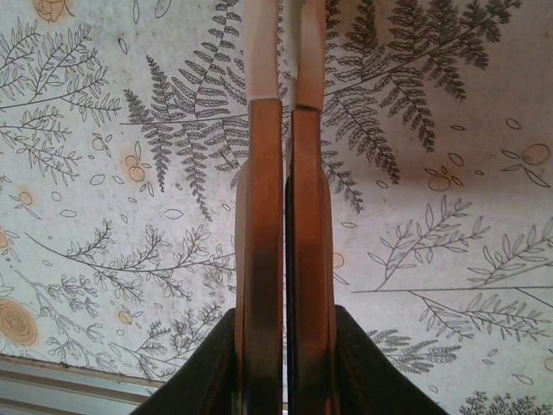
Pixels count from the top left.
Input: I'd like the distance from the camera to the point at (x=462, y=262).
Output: 0.142 m
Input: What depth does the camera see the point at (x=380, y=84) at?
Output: 0.127 m
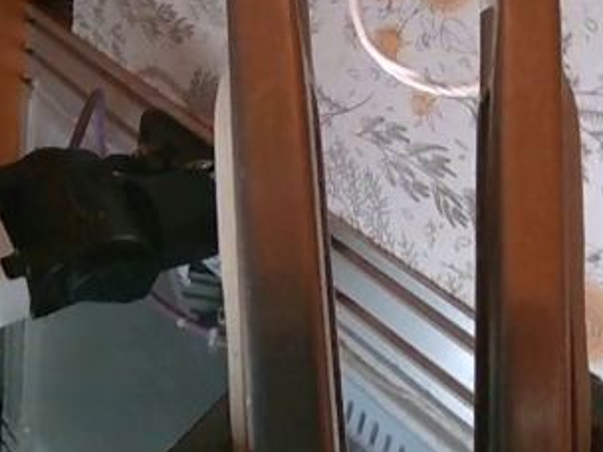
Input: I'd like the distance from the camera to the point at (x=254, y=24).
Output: 0.080 m
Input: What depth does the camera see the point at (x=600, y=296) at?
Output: 0.342 m
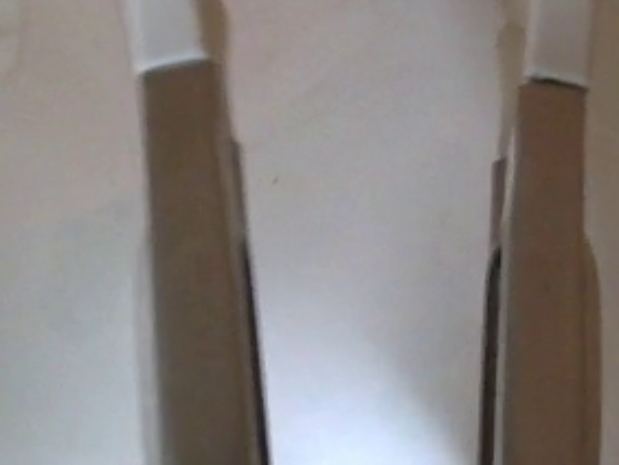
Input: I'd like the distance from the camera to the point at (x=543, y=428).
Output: 0.073 m
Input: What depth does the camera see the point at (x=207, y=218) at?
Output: 0.079 m
